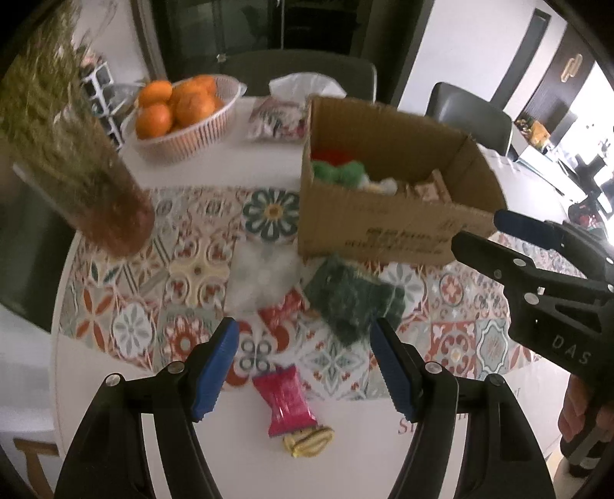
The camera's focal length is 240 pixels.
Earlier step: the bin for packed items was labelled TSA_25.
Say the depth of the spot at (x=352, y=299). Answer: ~26 cm.
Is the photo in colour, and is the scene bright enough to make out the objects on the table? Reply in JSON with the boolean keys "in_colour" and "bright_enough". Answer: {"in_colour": true, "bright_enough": true}
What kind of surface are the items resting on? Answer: They are on a white table partly covered by a runner with a colourful tile-like pattern.
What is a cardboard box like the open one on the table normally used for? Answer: It is normally used for storing, carrying or shipping things.
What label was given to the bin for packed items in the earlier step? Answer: TSA_25
